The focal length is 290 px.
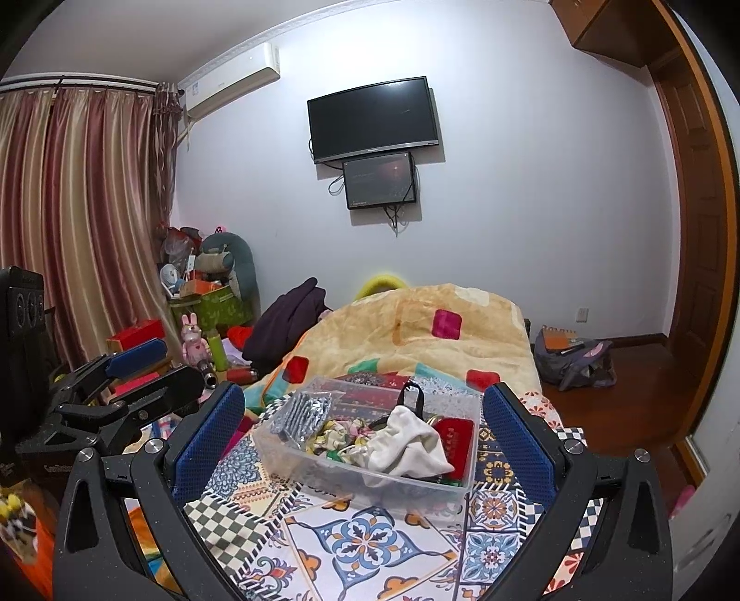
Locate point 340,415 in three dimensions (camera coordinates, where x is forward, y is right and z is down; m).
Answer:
(0.453, -0.035, 0.181)

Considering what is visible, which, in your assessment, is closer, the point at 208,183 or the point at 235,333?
the point at 235,333

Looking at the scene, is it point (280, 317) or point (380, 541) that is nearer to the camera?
point (380, 541)

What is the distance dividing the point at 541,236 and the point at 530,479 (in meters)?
1.675

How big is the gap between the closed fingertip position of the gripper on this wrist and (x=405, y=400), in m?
0.275

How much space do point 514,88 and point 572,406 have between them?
1740 mm

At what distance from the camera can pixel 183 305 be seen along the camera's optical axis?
1.596m

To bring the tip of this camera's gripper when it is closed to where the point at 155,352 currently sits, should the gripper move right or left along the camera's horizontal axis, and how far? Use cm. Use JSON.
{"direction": "left", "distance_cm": 16.9}

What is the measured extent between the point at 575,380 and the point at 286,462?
4.755 ft

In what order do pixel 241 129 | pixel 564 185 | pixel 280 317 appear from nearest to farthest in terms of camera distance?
pixel 280 317
pixel 564 185
pixel 241 129

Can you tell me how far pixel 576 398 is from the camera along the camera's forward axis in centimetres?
108.4

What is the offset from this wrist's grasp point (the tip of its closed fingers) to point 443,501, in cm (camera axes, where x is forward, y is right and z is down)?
(10.4, 8.2, 16.1)

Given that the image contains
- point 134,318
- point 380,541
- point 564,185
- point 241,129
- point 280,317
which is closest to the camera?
point 380,541

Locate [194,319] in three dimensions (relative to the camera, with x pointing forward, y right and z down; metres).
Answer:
(1.152, -0.766, 0.055)

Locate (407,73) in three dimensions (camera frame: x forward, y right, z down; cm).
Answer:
(124.7, 26.9, -137.2)

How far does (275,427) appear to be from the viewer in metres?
0.314

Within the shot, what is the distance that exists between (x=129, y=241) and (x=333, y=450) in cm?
199.2

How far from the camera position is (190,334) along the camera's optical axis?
1106mm

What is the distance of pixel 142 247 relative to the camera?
1.524 m

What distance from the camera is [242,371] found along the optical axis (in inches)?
40.36

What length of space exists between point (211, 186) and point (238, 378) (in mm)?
1605

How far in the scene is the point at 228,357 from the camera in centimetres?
116.7

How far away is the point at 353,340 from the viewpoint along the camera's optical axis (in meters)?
0.876

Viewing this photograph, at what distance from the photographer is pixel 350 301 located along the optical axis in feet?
5.984

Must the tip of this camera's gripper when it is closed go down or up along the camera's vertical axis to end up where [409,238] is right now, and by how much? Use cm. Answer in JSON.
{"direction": "up", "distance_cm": 42.7}

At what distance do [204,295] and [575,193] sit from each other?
228.9 centimetres
